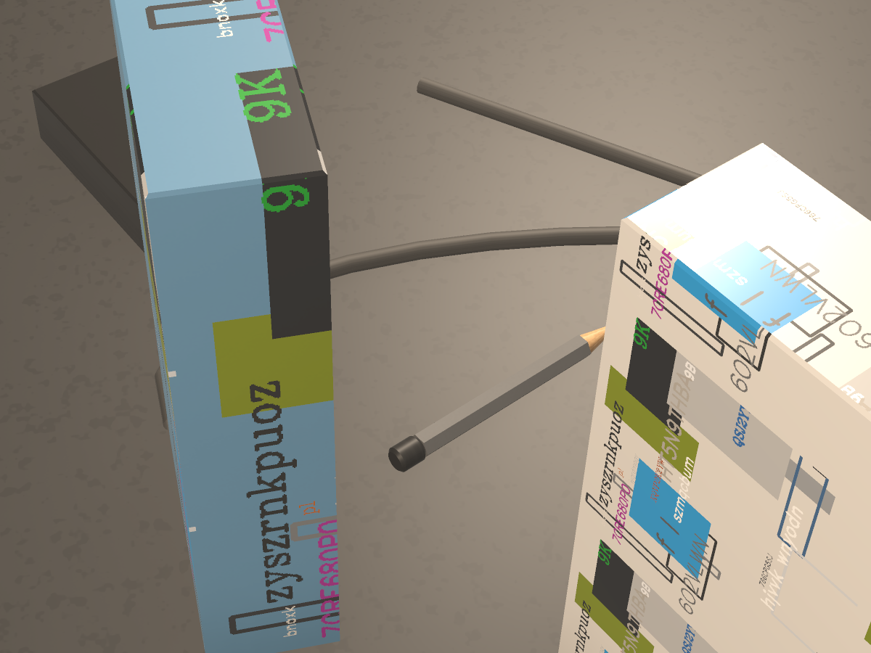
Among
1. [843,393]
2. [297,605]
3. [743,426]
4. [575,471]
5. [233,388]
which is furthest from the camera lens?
[575,471]

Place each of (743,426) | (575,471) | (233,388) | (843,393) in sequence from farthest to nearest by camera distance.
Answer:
(575,471) → (233,388) → (743,426) → (843,393)

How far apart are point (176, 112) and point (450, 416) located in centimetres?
18.6

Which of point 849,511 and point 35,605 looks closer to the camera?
point 849,511

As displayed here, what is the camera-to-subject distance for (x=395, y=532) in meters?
0.491

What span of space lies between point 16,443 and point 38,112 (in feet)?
0.470

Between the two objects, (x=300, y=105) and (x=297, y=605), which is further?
(x=297, y=605)

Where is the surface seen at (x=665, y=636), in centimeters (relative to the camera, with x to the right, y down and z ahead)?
(5.6, 7.6, 40.7)

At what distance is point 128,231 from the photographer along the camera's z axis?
573mm

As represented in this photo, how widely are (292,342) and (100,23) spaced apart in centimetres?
32.7

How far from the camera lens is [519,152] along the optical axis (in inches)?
24.06

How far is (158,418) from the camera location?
519mm

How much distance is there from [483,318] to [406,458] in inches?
2.79

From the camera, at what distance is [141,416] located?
1.703 ft

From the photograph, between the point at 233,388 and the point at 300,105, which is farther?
the point at 233,388

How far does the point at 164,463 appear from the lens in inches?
19.94

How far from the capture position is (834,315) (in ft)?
1.066

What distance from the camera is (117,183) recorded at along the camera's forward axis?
56.0 cm

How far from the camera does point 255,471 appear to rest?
1.319 ft

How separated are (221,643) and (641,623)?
0.116 meters

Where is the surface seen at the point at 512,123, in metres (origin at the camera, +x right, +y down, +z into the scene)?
(0.029, -0.075, 0.618)

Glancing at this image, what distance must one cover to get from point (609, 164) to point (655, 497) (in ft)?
0.811

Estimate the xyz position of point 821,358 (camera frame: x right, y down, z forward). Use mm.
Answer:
(73, 6, 317)
